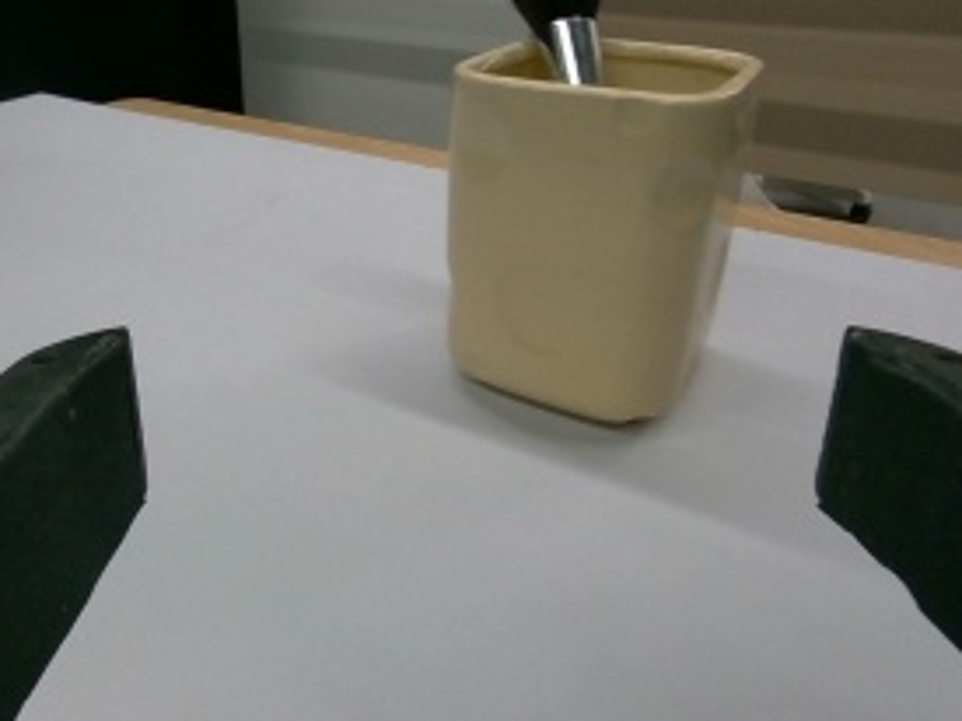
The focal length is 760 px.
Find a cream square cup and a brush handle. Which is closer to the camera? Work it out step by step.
Cream square cup: pixel (592, 180), depth ≈ 20.8 cm
Brush handle: pixel (571, 29), depth ≈ 25.3 cm
Comparison: 20.8 < 25.3
Closer to the camera: cream square cup
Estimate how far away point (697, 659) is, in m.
0.173
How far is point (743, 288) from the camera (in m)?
0.339
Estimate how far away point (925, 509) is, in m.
0.070
